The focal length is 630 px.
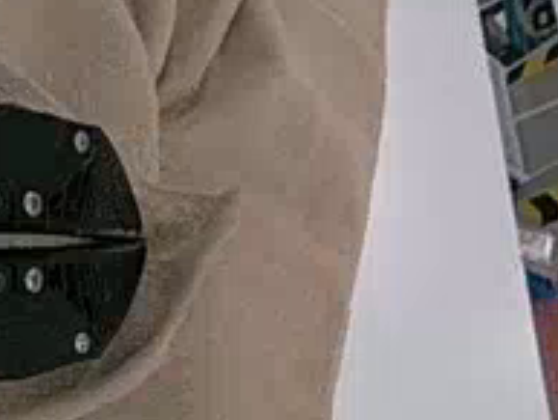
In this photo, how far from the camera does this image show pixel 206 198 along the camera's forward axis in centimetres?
29.7

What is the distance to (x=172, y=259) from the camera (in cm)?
28.1

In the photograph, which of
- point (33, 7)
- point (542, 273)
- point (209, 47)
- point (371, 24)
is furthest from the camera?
point (542, 273)

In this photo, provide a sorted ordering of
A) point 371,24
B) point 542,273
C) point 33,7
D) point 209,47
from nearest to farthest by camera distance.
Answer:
point 33,7 < point 209,47 < point 371,24 < point 542,273

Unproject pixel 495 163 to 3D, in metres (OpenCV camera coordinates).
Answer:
(0.198, -0.042, 0.555)

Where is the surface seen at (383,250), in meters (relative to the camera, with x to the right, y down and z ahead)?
(0.068, 0.026, 0.404)

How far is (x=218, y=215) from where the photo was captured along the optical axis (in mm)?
292

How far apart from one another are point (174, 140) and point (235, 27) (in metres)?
0.088

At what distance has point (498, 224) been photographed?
1.688 feet

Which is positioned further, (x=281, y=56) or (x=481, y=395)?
(x=481, y=395)

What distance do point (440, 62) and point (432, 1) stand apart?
0.236ft

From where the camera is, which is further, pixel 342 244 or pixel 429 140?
pixel 429 140

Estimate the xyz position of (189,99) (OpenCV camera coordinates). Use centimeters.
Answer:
(-4.4, -5.6, 33.0)

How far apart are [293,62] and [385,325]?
168mm

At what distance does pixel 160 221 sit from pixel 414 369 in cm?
19.3

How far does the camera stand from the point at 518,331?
0.474m

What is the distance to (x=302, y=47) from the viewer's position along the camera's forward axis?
1.304ft

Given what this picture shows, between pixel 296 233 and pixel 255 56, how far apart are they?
10.0cm

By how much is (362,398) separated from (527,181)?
219.3 centimetres

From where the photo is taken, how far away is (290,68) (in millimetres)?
363

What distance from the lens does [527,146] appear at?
7.809 feet

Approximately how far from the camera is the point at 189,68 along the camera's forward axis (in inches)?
12.90

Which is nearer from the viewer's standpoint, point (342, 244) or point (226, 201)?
point (226, 201)
